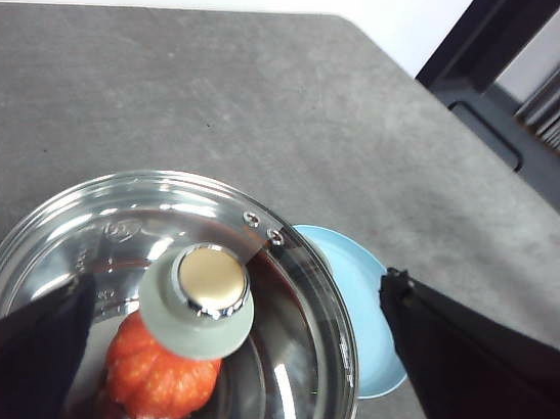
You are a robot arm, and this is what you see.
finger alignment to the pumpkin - 4.9 cm to the left, 14.3 cm down.
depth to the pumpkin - 29.0 cm.
